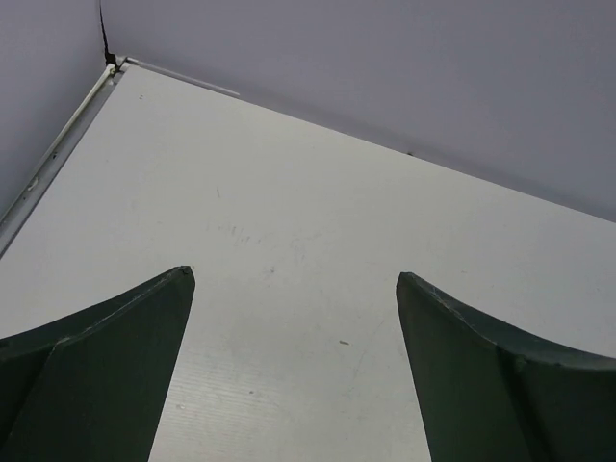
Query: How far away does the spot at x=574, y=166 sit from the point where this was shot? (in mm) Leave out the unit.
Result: 637
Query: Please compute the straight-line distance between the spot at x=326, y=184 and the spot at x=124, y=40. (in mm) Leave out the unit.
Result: 373
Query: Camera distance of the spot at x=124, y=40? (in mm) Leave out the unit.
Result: 564
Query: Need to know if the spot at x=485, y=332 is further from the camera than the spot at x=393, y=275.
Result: no
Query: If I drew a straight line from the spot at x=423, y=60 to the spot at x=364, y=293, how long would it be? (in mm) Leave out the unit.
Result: 329
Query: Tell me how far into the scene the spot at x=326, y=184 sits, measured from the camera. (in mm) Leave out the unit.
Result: 576
